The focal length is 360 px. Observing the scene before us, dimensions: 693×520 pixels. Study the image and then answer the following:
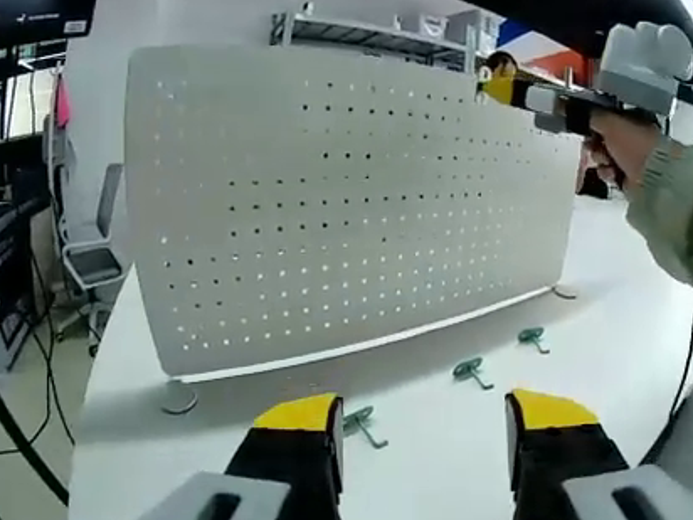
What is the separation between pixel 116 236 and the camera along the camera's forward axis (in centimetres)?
236.0

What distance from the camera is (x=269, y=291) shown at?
40.3 centimetres

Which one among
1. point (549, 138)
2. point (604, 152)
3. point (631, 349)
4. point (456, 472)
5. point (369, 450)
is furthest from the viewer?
point (549, 138)

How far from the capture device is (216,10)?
214.1cm

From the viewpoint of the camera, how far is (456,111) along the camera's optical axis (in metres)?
0.42

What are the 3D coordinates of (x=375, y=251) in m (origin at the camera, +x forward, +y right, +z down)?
(0.440, 0.036, -0.010)

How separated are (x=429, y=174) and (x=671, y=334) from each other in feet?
1.69

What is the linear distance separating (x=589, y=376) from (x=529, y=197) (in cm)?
30.5

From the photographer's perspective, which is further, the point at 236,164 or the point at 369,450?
the point at 236,164

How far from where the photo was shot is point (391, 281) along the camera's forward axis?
46.5cm

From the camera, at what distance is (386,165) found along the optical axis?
40.7 centimetres

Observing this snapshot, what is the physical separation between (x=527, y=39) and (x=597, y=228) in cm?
371.3

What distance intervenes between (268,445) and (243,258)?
314 mm

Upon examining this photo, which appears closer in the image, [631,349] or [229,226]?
[229,226]

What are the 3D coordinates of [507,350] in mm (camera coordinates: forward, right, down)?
(455, 220, 133)

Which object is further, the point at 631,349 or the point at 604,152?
the point at 631,349

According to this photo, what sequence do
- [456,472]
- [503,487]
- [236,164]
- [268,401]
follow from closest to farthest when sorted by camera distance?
[503,487], [456,472], [236,164], [268,401]

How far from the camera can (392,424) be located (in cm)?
34.5

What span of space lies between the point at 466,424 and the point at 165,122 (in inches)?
16.95

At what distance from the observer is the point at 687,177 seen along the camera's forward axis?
0.486 feet

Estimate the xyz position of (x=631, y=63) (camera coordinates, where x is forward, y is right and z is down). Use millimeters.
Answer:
(167, 202, -144)

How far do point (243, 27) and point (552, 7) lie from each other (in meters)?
3.22

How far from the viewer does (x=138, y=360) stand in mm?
422
